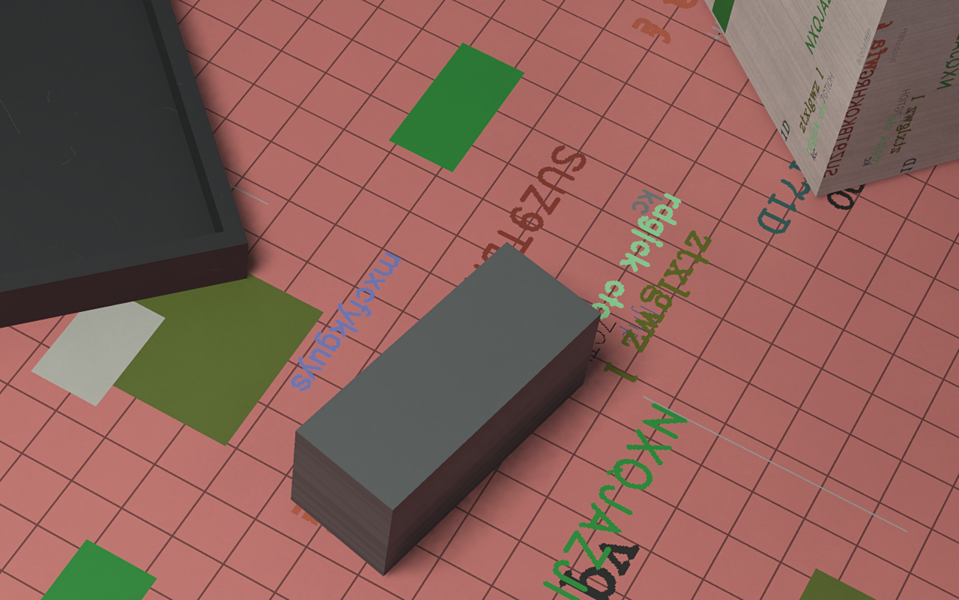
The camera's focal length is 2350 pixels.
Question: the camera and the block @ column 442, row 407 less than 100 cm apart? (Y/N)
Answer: Y

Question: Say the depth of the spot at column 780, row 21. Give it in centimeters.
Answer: Close to 51.9 cm.

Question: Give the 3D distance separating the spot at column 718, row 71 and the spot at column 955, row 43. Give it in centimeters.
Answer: Close to 6.7 cm.

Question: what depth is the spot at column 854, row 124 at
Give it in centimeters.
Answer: Roughly 50.5 cm from the viewpoint.

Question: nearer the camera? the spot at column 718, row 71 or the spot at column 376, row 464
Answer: I'd say the spot at column 376, row 464.

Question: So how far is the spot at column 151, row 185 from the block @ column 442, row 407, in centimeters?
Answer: Straight line: 9.4 cm.

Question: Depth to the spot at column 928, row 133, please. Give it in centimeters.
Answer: The camera is 52.0 cm from the spot at column 928, row 133.

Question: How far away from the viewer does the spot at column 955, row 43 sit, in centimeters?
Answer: Depth: 49.4 cm.

